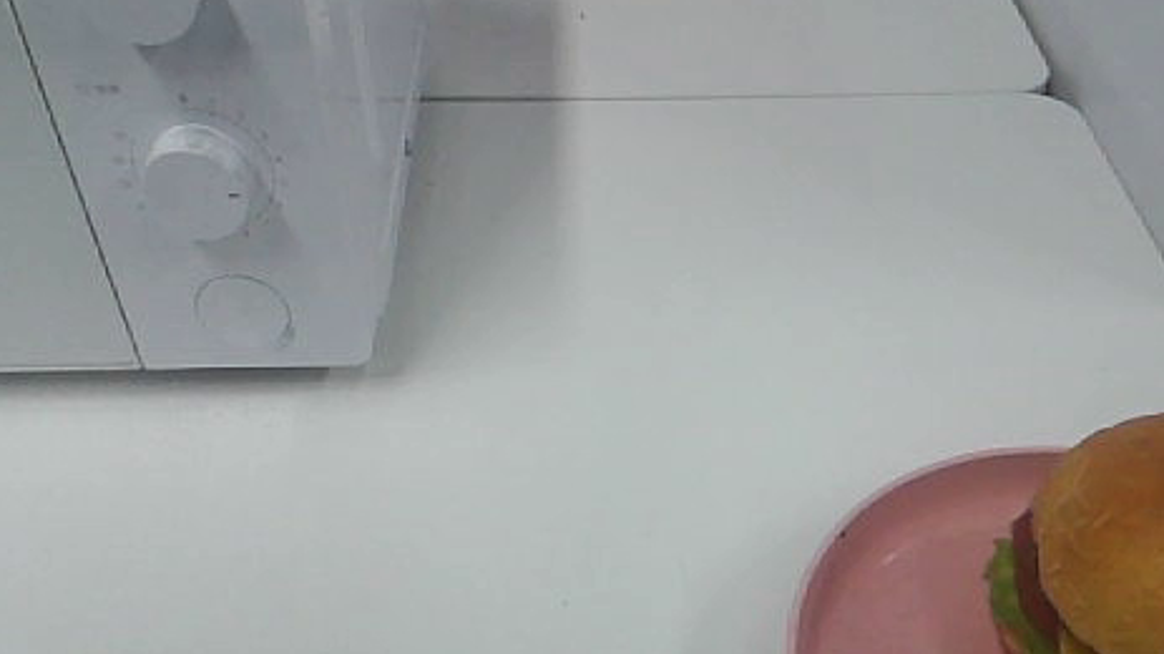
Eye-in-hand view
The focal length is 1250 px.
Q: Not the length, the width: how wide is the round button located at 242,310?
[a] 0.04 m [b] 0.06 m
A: [a]
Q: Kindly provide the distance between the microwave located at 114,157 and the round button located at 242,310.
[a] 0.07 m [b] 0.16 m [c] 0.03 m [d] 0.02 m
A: [a]
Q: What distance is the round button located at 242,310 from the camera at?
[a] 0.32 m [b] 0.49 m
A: [b]
